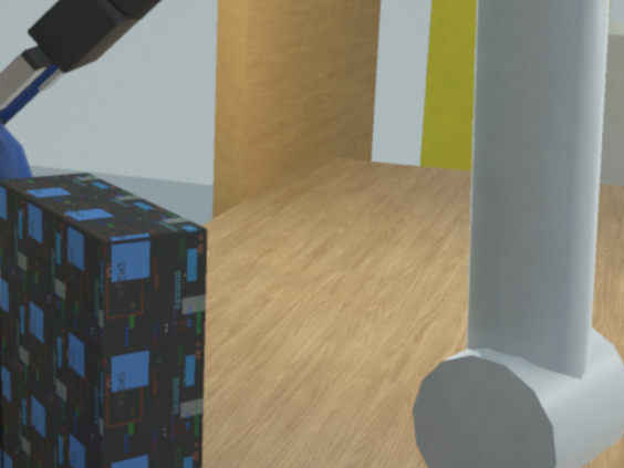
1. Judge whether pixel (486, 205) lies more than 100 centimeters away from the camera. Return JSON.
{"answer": false}
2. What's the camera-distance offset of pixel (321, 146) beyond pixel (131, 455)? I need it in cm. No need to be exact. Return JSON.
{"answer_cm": 135}
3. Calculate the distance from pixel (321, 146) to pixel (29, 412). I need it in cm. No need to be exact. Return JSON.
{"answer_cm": 131}
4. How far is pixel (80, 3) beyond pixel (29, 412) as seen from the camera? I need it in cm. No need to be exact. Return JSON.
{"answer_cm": 20}
